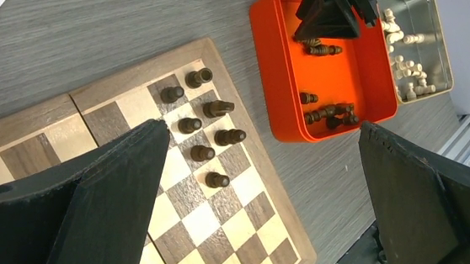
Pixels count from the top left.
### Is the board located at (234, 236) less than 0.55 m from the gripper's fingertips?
yes

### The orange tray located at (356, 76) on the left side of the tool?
no

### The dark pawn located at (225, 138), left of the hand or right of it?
left

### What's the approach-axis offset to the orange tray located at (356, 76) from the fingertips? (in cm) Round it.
26

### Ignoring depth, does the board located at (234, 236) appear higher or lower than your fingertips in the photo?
lower

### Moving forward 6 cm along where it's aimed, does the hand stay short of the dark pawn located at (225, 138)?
yes

